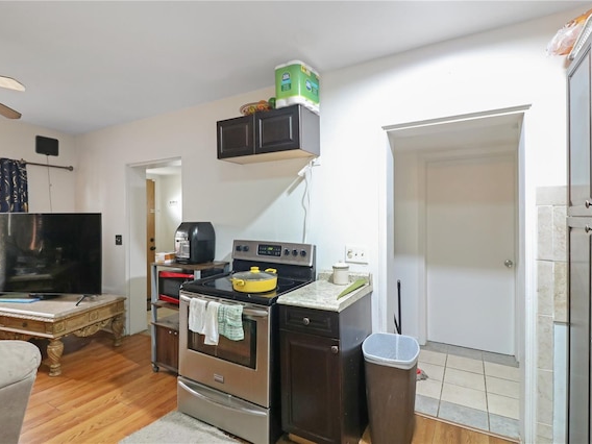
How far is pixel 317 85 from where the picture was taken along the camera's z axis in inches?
89.4

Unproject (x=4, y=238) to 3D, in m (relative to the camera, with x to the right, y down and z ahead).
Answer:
(-2.78, 0.15, 2.95)

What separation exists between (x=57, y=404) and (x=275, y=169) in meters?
2.38

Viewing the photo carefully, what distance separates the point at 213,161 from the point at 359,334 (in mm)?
1977

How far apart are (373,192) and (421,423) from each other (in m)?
1.56

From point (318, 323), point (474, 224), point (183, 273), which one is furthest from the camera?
point (474, 224)

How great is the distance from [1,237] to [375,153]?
3491mm

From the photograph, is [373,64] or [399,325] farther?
[399,325]

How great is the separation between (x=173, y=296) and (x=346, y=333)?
1.60m

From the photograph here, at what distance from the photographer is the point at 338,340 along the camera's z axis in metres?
1.67

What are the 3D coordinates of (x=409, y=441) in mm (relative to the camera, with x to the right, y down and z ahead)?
(647, 1258, 1822)

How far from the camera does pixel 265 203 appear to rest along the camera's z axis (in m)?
2.66

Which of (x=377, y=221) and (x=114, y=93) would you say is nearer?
(x=377, y=221)

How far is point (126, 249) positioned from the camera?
3532mm

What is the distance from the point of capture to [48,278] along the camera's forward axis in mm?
3014

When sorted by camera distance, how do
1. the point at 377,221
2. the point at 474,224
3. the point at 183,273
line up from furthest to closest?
1. the point at 474,224
2. the point at 183,273
3. the point at 377,221

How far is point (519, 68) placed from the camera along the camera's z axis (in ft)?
5.77

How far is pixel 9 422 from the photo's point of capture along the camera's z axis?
0.93 meters

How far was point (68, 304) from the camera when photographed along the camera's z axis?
2920mm

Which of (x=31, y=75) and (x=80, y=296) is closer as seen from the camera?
(x=31, y=75)

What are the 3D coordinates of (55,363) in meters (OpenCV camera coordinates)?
(-2.08, 1.22, 2.69)

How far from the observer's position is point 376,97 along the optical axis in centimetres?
214

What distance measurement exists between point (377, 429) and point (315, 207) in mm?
1455
